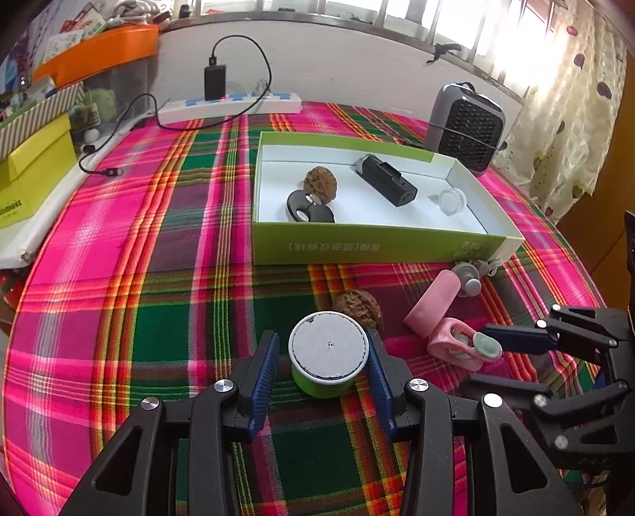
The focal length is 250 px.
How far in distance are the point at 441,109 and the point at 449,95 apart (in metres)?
0.025

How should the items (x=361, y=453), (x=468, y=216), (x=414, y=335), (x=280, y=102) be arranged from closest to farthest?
1. (x=361, y=453)
2. (x=414, y=335)
3. (x=468, y=216)
4. (x=280, y=102)

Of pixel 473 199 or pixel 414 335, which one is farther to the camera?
pixel 473 199

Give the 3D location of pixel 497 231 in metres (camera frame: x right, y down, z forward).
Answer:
(0.188, -0.031, 0.217)

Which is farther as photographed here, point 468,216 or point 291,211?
point 468,216

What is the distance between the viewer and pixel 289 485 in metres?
0.080

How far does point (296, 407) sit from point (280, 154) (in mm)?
230

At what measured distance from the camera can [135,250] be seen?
6.09 inches

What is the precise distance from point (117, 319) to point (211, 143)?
24.4cm

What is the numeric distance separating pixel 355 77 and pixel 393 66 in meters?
0.103

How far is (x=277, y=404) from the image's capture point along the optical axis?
10.7cm

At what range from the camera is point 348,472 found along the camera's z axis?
8.7cm

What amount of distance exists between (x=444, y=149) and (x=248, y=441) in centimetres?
38.1

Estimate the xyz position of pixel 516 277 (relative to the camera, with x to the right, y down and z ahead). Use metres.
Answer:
(0.201, 0.017, 0.198)

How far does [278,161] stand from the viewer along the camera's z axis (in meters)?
0.253

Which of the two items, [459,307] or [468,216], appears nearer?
[459,307]

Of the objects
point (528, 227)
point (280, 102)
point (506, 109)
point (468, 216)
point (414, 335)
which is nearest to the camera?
point (414, 335)

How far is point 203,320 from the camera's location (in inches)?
5.14

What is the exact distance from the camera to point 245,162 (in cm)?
24.8

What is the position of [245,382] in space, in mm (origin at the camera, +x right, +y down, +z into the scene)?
(-26, 43, 79)

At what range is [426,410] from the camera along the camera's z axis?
62 millimetres

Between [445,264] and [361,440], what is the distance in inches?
5.83

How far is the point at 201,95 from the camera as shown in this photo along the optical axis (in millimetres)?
464
